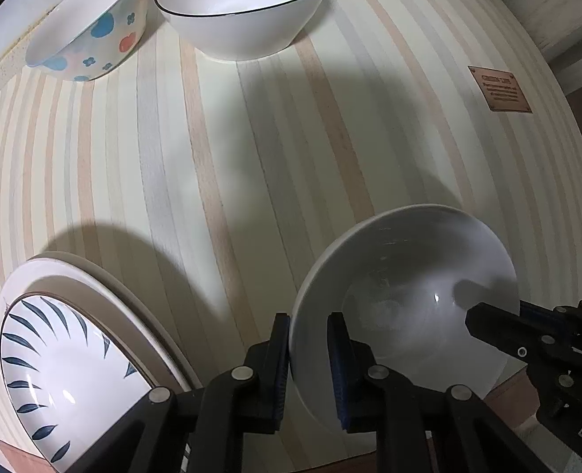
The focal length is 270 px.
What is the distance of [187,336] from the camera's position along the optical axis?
0.513ft

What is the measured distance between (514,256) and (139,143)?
0.301 metres

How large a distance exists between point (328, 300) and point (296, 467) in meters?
0.144

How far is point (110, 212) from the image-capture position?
0.159m

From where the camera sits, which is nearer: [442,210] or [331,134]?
[442,210]

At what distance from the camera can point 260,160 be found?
16.5cm

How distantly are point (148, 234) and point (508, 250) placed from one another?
26.8 centimetres

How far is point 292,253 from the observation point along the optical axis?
162 mm

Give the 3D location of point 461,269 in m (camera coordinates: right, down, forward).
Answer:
(0.086, 0.016, 0.117)

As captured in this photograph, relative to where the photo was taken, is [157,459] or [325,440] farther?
[325,440]

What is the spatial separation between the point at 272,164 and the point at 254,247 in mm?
53

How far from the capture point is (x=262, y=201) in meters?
0.163

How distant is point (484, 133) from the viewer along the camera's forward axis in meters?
0.173

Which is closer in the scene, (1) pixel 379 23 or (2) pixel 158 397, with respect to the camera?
(2) pixel 158 397

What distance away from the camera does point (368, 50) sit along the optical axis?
0.173 metres

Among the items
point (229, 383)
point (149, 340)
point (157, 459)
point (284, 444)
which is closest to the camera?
point (157, 459)

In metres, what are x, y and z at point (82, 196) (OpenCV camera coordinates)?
(-0.158, -0.032, 0.159)

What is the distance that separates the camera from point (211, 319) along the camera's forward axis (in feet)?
0.519

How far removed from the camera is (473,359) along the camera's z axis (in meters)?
0.108

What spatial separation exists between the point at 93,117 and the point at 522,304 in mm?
311

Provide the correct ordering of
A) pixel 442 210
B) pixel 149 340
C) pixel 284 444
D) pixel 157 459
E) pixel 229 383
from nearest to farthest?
pixel 157 459 < pixel 229 383 < pixel 442 210 < pixel 149 340 < pixel 284 444

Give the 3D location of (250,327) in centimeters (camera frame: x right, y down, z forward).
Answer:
(-2.5, 5.5, 15.9)

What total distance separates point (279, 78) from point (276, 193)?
86mm
